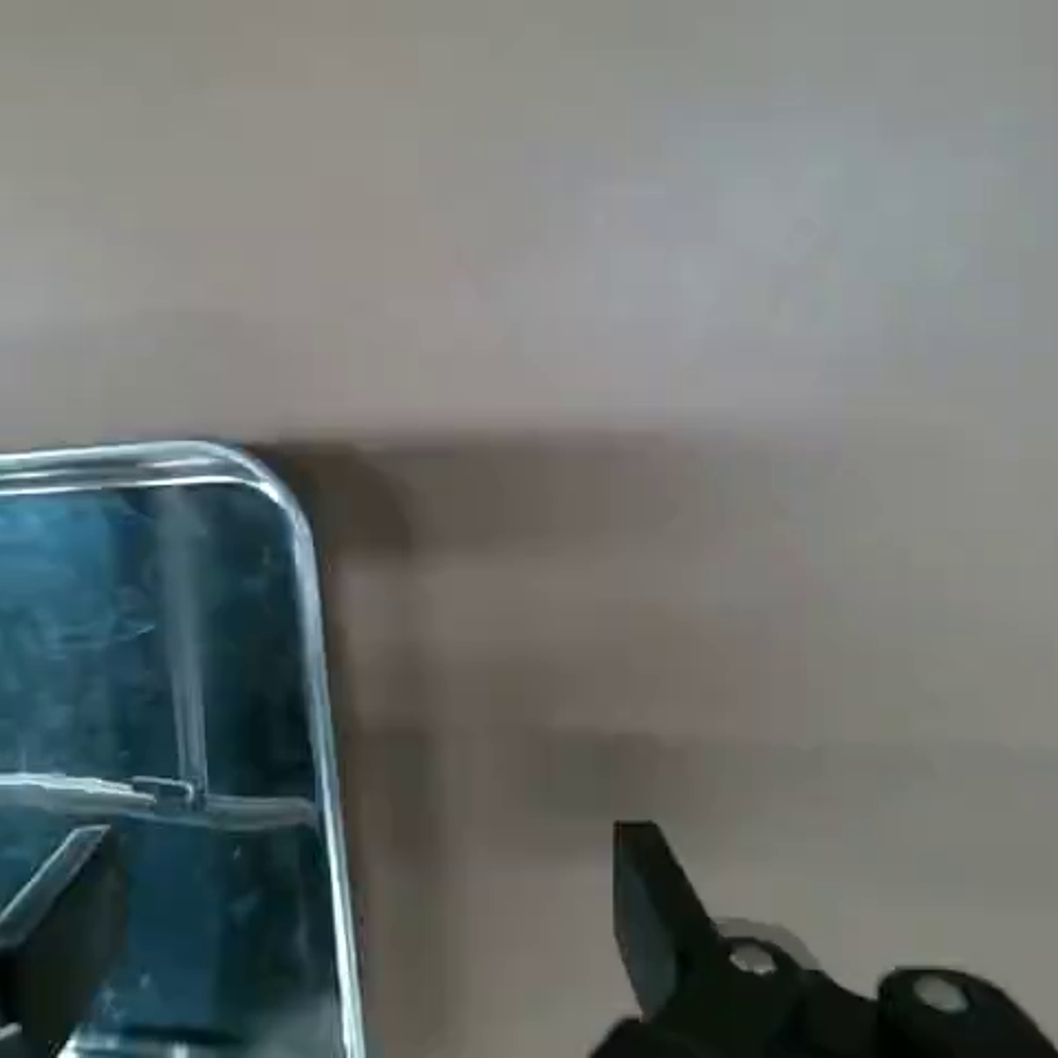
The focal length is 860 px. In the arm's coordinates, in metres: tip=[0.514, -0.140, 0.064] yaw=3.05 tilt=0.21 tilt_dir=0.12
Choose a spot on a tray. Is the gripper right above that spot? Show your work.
Tray: at (82, 627)
Where the gripper would land: (434, 719)
Gap right in the image: about -0.091 m
Gap up in the image: about 0.021 m
Image right, in the arm's axes = (cos(yaw), sin(yaw)) = (cos(3.05), sin(3.05)) = (-0.996, 0.091)
Image up, in the arm's axes = (-sin(yaw), cos(yaw)) = (-0.091, -0.996)
Move = gap right * image right + gap up * image up = -0.091 * (-0.996, 0.091) + 0.021 * (-0.091, -0.996) = (0.089, -0.029) m
Goal = tip + move = (0.514, -0.140) + (0.089, -0.029) = (0.603, -0.169) m
Distance to move = sqrt(0.089^2 + (-0.029)^2) = 0.094 m
Lined up (within 0.02 m)? 0.094 >= 0.02, so no
